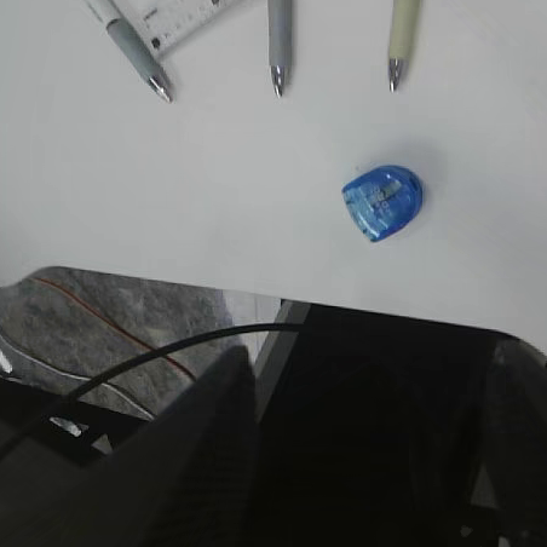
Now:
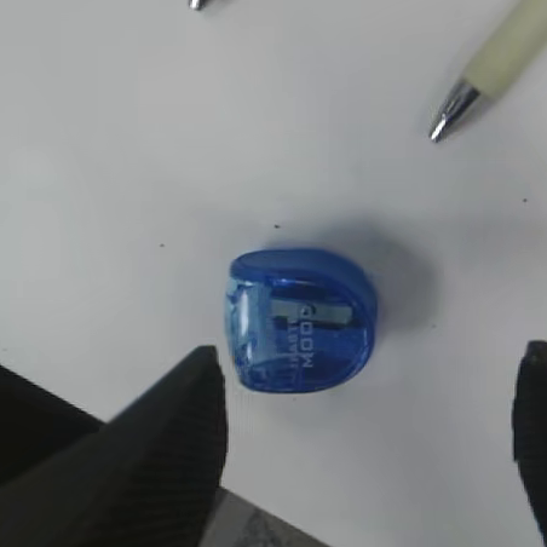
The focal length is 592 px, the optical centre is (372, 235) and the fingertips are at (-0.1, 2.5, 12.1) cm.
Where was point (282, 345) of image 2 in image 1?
[379, 217]
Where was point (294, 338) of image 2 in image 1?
[382, 212]
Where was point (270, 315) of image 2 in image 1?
[368, 207]
